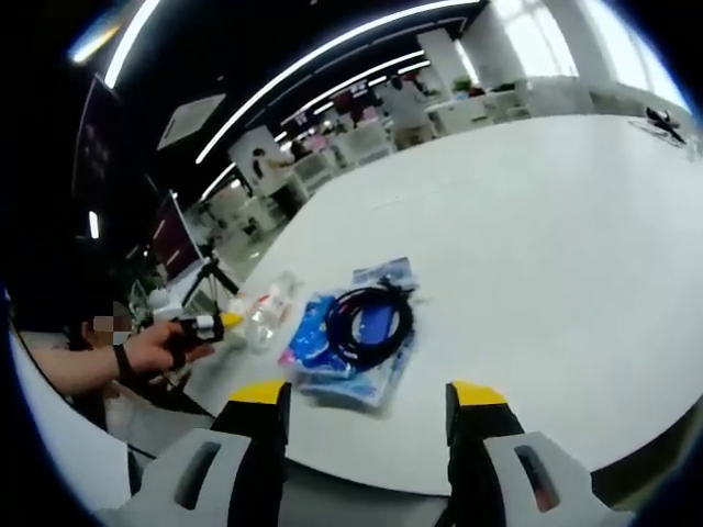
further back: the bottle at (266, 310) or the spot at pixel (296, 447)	bottle at (266, 310)
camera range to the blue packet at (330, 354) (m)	0.3
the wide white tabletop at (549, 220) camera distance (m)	0.3
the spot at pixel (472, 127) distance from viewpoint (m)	2.5
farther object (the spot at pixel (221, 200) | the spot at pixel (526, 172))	spot at pixel (221, 200)
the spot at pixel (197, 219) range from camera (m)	4.1
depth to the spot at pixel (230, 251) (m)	4.1
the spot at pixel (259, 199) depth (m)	3.5
